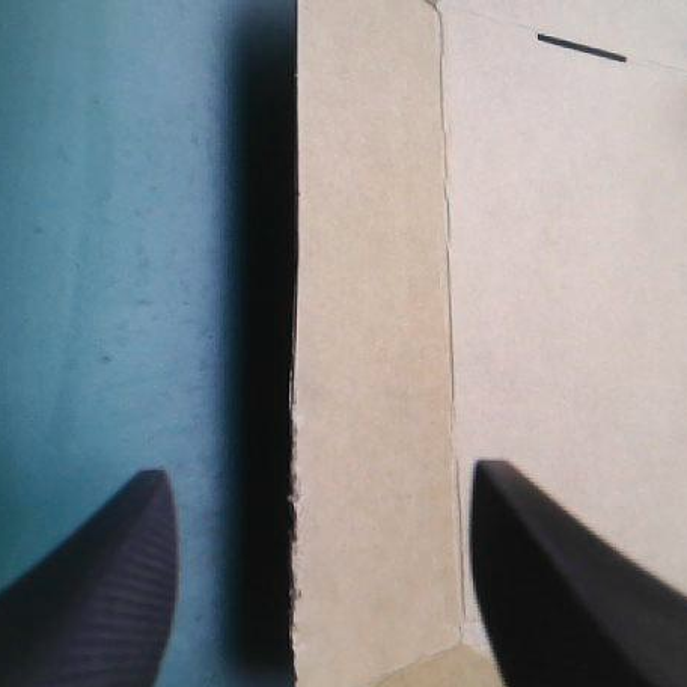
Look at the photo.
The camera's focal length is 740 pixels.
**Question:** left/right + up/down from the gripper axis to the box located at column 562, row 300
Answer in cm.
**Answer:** right 11.9, down 4.5

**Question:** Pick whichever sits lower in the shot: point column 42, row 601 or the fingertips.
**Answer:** point column 42, row 601

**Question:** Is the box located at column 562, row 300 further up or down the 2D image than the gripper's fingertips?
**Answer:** up

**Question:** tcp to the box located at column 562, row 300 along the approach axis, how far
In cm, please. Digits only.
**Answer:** 23.8

